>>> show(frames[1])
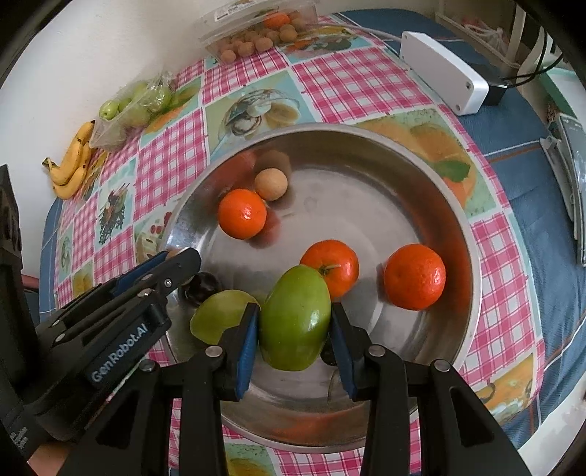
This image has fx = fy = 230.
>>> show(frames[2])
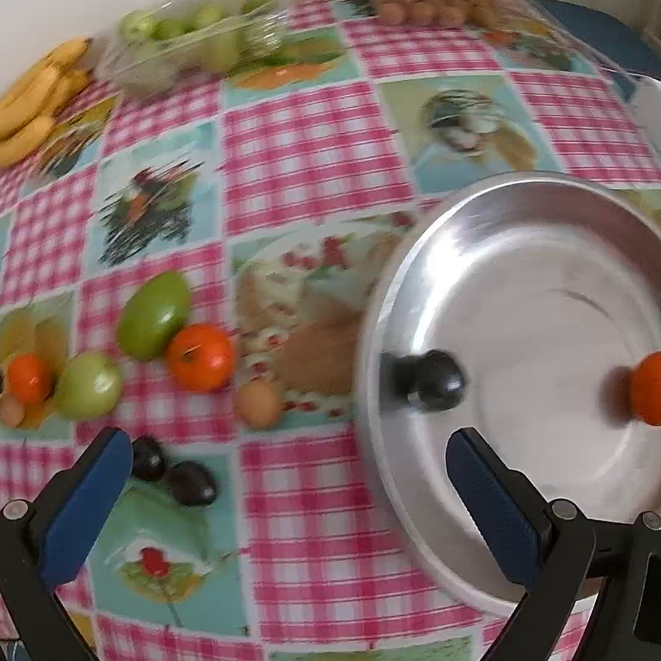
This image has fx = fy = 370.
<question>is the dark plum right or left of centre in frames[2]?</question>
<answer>right</answer>
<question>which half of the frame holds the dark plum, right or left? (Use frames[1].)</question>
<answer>left</answer>
